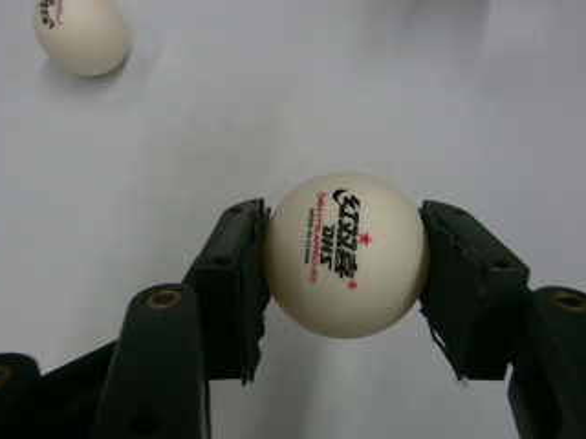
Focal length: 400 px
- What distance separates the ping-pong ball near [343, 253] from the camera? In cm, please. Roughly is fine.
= 7
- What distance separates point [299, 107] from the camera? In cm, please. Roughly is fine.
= 20
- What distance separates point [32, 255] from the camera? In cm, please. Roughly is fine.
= 18
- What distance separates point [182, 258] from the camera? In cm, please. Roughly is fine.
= 18
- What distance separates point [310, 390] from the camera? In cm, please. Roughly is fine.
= 16
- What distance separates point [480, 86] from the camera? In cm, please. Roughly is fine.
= 20
